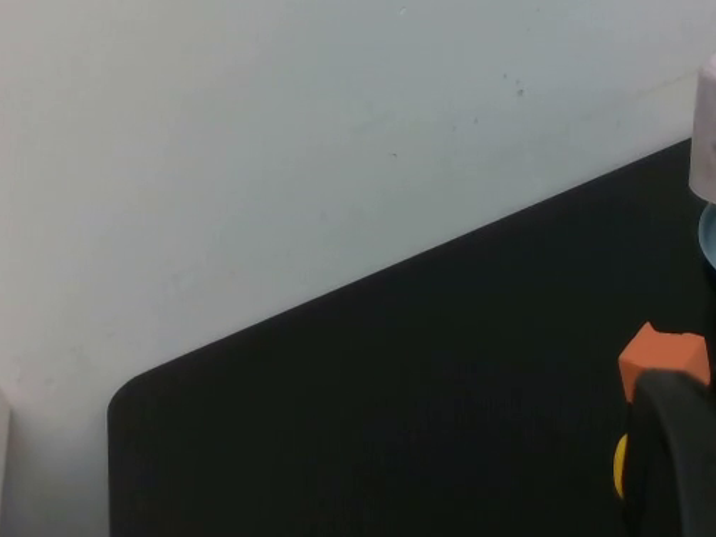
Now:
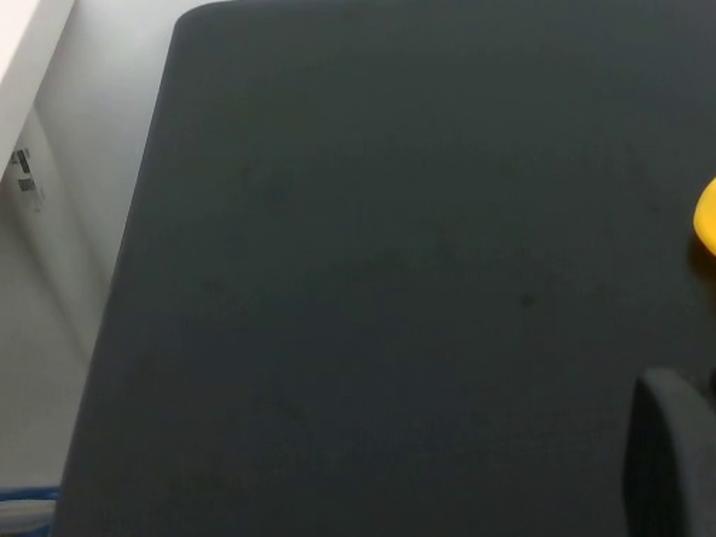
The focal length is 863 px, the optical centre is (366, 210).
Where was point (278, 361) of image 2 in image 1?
out of view
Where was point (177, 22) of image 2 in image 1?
[108, 407]
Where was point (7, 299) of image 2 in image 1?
out of view
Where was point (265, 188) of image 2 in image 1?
out of view
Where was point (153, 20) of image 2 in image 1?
[85, 410]
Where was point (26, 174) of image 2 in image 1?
out of view
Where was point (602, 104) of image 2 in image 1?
[507, 380]
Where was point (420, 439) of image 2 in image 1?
out of view
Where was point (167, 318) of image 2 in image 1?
out of view
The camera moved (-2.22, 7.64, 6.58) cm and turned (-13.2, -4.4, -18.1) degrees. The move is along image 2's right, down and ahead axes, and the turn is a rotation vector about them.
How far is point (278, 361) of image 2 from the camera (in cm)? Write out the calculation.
In image 1: out of view, so can't triangulate
Estimated depth ≈ 39.7 cm
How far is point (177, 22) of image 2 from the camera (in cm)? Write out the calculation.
In image 1: (108, 407)
Lens distortion: small
Without the rotation = (108, 407) rotated by (13.2, 4.4, 18.1) degrees = (165, 130)
Disparity in y = 130 - 22 = 108 px
Pixels from centre = 130 - 210 = -80 px
Depth = (focal length × move down - pixels from centre × move ahead) / disparity = (863 × 7.64 - (-80) × 6.58) / 108 = (6593.32 - (-526.4)) / 108 = 7119.72 / 108 = 65.9 cm
